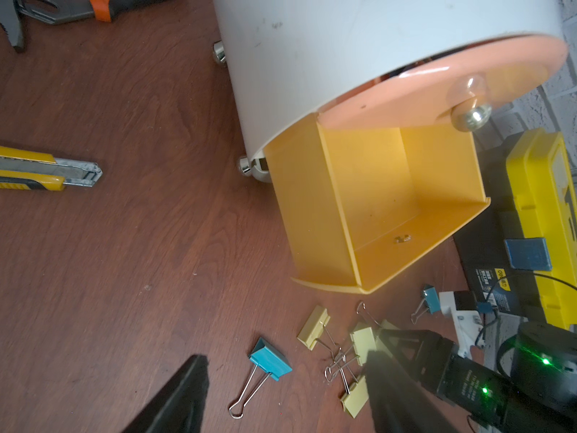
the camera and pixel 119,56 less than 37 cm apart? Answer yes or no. yes
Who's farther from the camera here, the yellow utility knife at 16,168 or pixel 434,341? I'd go with pixel 434,341.
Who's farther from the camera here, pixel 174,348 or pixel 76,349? Pixel 174,348.
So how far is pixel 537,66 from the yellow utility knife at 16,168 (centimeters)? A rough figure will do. ~35 cm
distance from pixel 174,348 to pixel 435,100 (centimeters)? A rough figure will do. 30 cm
